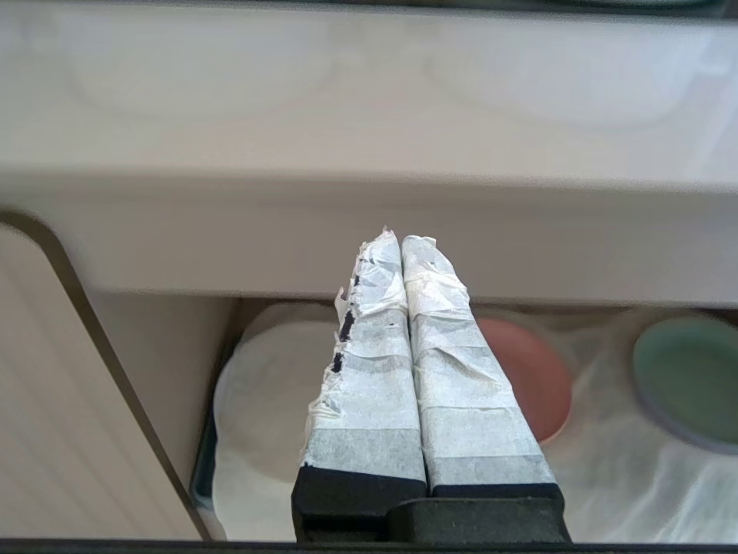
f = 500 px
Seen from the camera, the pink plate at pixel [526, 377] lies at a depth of 70.1 centimeters.
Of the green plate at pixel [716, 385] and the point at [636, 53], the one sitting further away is the green plate at pixel [716, 385].
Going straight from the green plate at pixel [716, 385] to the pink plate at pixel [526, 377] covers 25.4 centimeters.
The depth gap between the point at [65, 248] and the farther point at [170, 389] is 21.5 centimeters.
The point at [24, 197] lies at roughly 27.5 centimeters from the camera.
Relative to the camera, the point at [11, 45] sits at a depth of 37.0 centimeters.
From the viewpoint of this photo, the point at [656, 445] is 63.5 centimeters away.
